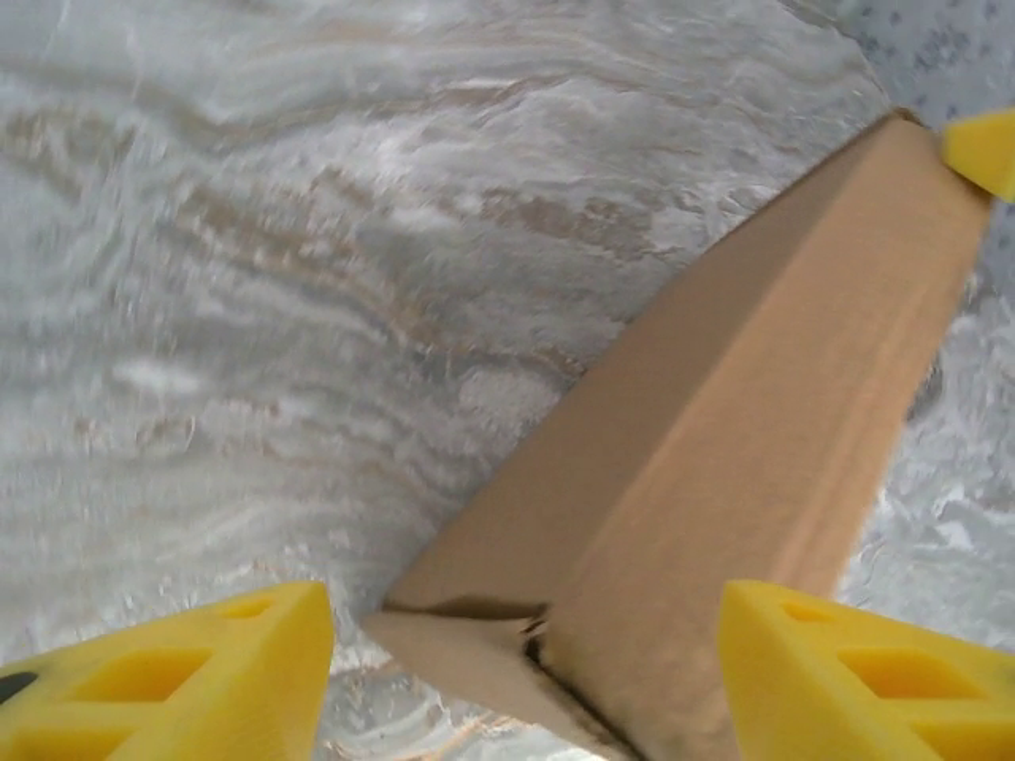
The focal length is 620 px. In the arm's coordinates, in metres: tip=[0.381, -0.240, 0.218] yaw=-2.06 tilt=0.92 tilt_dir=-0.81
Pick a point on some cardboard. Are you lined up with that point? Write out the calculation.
Cardboard: pixel (720, 451)
Spot straight below the gripper: (347, 639)
Offset right in the picture ≈ 0.069 m
Offset up in the picture ≈ 0.043 m
Picture right, in the arm's axes = (cos(yaw), sin(yaw)) = (cos(-2.06), sin(-2.06)) = (-0.470, -0.883)
Picture up, in the arm's axes = (-sin(yaw), cos(yaw)) = (0.883, -0.470)
Move = offset right × picture right + offset up × picture up = 0.069 × (-0.470, -0.883) + 0.043 × (0.883, -0.470) = (0.006, -0.081) m
New position = tip + move = (0.381, -0.240) + (0.006, -0.081) = (0.387, -0.321) m
Length of the move = √(0.006² + (-0.081)²) = 0.081 m
Lined up (within 0.02 m)? 0.081 ≥ 0.02, so no
